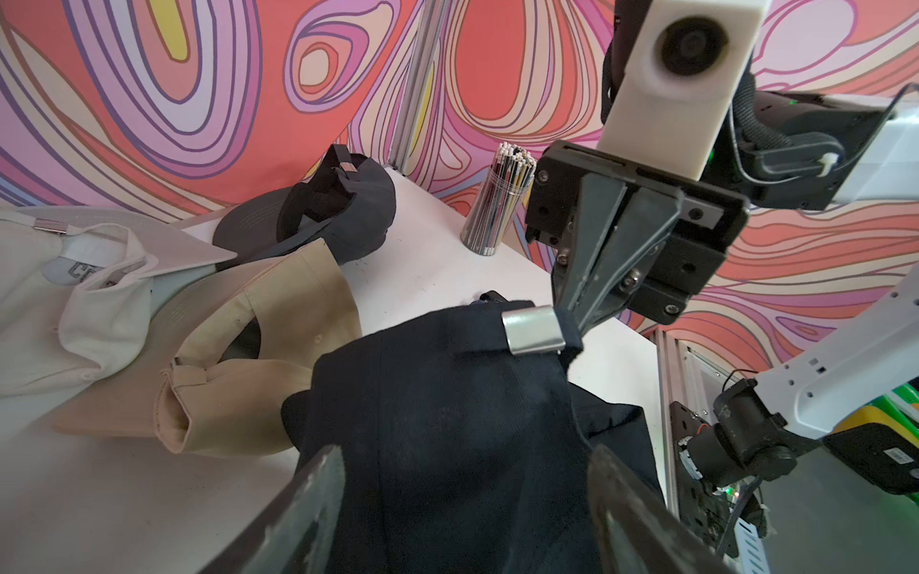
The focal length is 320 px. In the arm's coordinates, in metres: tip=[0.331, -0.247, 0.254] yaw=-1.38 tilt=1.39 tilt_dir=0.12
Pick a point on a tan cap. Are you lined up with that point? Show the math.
Tan cap: pixel (186, 397)
Spot straight below the gripper: below the image
Offset right in the image ≈ -0.131 m
Offset up in the image ≈ 0.072 m
Image right, in the arm's axes = (cos(yaw), sin(yaw)) = (cos(-1.38), sin(-1.38)) = (0.190, -0.982)
Image up, in the arm's axes = (-sin(yaw), cos(yaw)) = (0.982, 0.190)
Move = offset right × image right + offset up × image up = -0.131 × (0.190, -0.982) + 0.072 × (0.982, 0.190) = (0.046, 0.142) m
New position = tip + move = (0.331, -0.247) + (0.046, 0.142) = (0.377, -0.105) m
Length of the move = √(0.046² + 0.142²) = 0.149 m
Lined up (within 0.02 m)? 0.149 ≥ 0.02, so no
